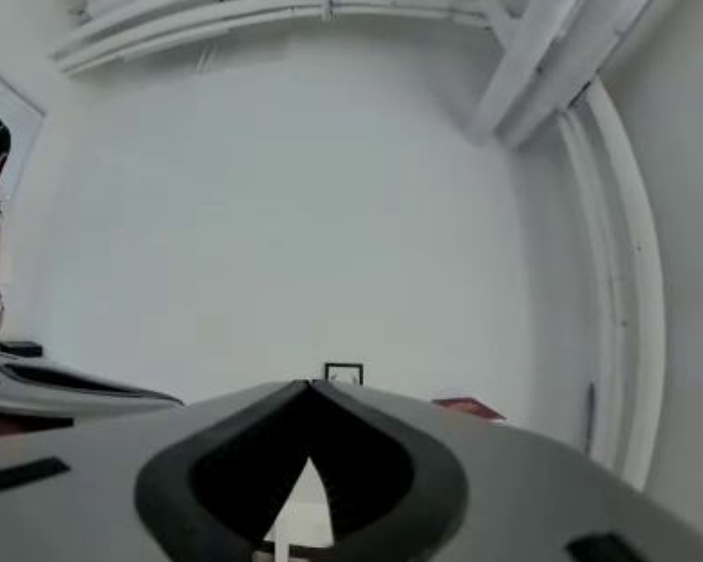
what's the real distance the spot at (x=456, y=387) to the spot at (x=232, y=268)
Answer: 1077 millimeters
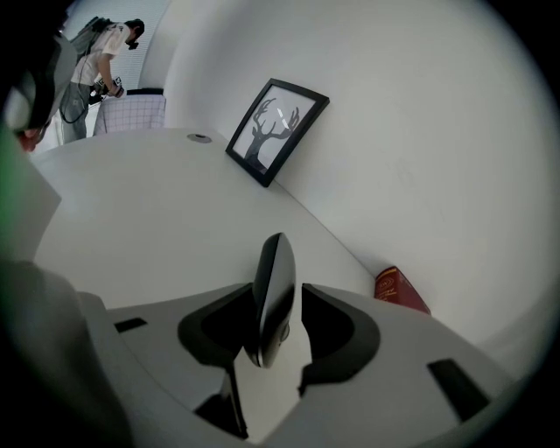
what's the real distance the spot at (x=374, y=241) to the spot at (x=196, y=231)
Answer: 279 millimeters
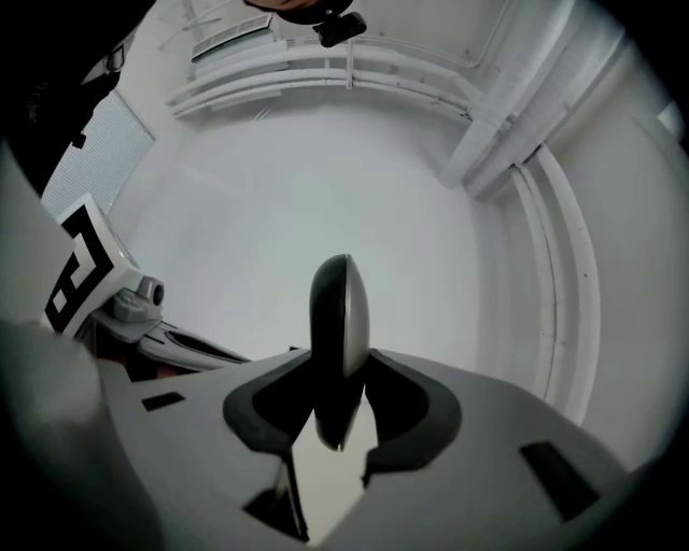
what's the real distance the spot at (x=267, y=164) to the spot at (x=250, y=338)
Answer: 1051 millimeters
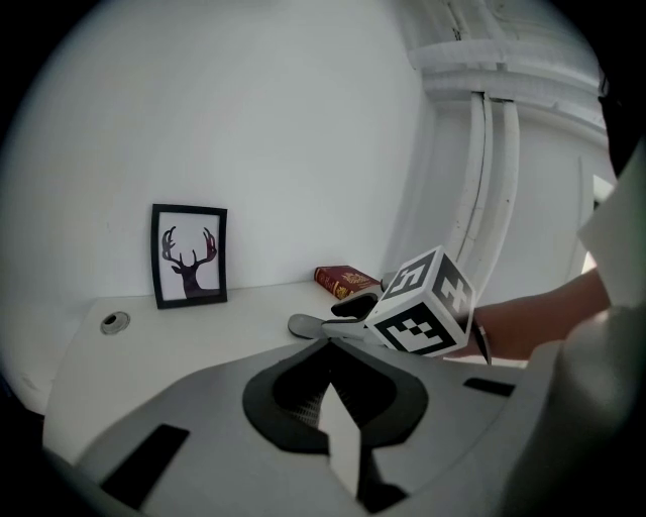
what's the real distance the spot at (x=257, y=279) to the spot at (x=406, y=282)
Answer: 370 millimeters
